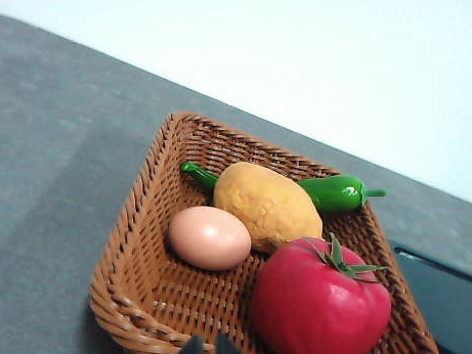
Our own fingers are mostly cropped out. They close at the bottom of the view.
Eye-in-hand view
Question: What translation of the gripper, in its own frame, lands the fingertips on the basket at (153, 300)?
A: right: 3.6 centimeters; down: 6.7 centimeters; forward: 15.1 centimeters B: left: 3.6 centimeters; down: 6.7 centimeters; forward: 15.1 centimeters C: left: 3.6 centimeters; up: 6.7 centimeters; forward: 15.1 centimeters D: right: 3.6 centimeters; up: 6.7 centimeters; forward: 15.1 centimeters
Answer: B: left: 3.6 centimeters; down: 6.7 centimeters; forward: 15.1 centimeters

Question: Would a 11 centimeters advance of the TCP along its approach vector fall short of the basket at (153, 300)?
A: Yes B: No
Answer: A: Yes

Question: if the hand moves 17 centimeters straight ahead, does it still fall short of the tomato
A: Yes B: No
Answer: B: No

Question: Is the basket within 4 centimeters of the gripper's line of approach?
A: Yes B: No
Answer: B: No

